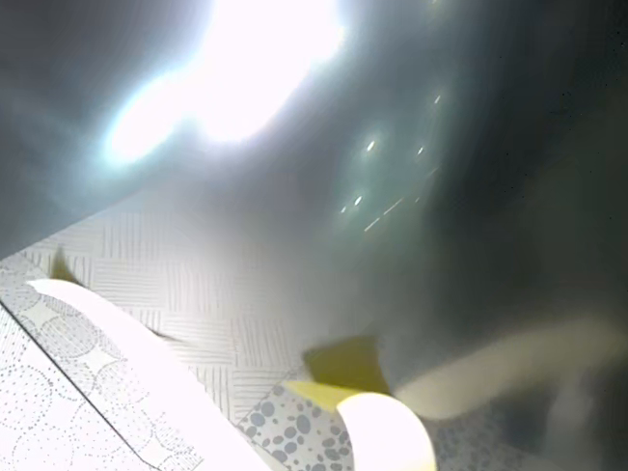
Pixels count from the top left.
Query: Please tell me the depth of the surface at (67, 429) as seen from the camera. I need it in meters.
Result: 0.774 m
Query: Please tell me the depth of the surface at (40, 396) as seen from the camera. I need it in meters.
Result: 0.782 m
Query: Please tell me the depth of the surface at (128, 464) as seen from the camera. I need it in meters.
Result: 0.763 m
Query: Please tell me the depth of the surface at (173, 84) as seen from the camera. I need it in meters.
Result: 0.066 m
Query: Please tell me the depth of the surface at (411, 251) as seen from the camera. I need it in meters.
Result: 0.065 m
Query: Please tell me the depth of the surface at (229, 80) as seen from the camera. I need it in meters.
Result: 0.060 m
